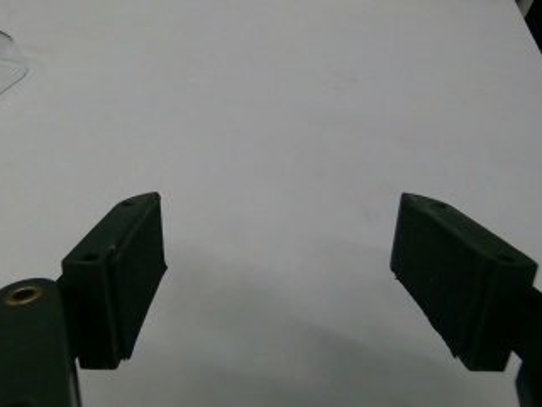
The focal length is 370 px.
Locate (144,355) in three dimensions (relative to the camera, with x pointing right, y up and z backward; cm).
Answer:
(-4.1, -4.9, -11.6)

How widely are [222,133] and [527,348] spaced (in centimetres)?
15.8

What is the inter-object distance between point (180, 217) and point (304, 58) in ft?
0.51

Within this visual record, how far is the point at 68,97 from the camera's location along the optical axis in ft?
0.71

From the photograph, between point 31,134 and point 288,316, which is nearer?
point 288,316

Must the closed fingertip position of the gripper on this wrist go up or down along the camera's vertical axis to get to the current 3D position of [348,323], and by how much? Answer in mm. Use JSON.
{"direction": "down", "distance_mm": 34}

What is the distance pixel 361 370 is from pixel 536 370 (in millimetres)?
59

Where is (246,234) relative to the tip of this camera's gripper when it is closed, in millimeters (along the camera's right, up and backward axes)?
(-11, -6, -37)

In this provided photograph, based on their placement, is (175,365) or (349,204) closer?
(175,365)

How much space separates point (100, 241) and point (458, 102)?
213mm

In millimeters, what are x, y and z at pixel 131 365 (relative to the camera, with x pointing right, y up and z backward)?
(-44, -51, -114)

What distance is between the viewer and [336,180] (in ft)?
0.56

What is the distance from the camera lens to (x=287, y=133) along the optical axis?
195mm

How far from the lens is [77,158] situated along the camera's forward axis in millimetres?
178

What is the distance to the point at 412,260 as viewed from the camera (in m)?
0.09

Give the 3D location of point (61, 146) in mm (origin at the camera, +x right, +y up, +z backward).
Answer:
(-109, 30, -184)

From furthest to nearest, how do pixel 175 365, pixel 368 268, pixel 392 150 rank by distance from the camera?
pixel 392 150 > pixel 368 268 > pixel 175 365

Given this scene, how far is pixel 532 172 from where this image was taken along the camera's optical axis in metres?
0.18

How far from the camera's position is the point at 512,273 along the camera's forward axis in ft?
0.22

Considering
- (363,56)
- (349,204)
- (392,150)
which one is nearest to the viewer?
(349,204)

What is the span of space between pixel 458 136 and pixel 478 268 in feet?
0.47

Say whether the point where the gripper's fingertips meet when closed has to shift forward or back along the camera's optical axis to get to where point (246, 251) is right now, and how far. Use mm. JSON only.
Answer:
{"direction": "forward", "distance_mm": 31}

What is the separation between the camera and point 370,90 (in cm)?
22.4

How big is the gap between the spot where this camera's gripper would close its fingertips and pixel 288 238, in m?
0.04

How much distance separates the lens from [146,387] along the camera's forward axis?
0.360 feet

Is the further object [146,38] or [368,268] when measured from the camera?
[146,38]
